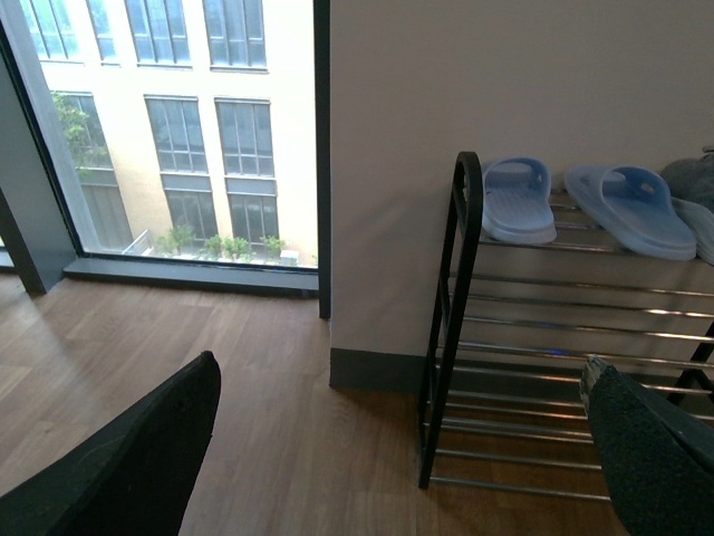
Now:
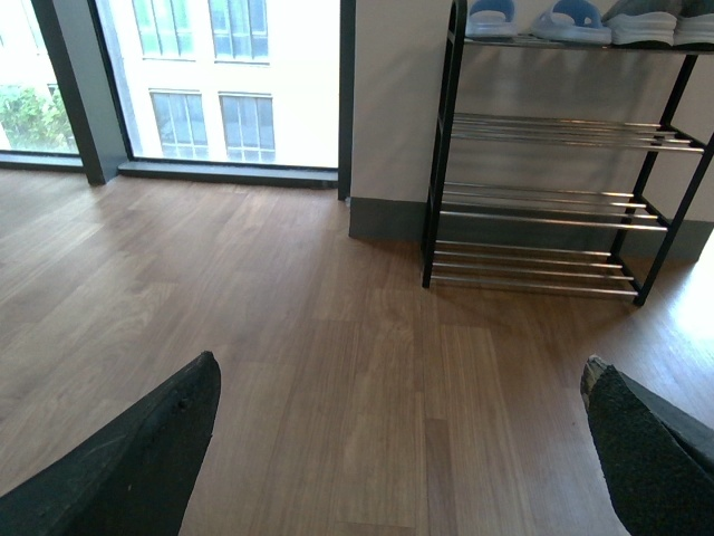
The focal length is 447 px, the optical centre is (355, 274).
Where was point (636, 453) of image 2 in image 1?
on the gripper
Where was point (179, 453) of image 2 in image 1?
on the gripper
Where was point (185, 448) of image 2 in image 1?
on the gripper
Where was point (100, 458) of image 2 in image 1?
on the gripper
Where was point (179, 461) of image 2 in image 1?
on the gripper
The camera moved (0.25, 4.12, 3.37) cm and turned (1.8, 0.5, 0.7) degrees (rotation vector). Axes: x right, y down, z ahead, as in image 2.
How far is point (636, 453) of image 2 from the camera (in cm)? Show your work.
In image 1: it moves with the camera, so can't triangulate
Estimated depth ~ 8.0 cm
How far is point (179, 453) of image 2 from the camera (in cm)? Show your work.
In image 1: it moves with the camera, so can't triangulate
Estimated depth ~ 8.2 cm
